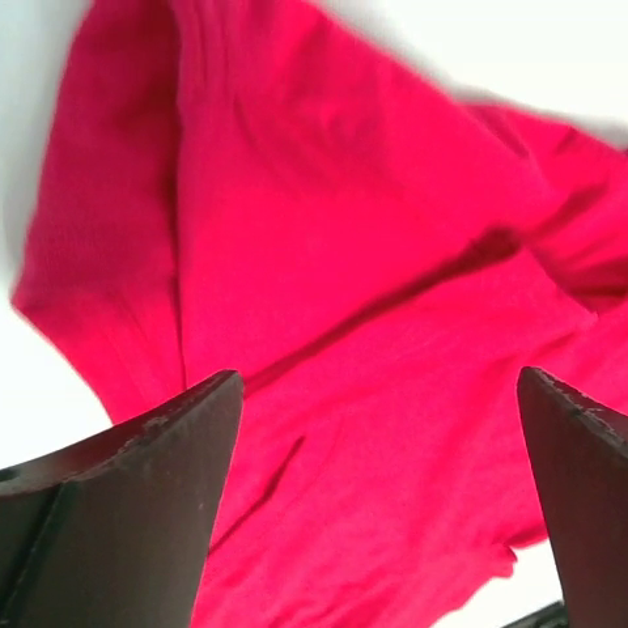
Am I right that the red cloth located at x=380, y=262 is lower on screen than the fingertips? No.
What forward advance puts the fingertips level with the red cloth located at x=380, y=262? 5.5 cm.
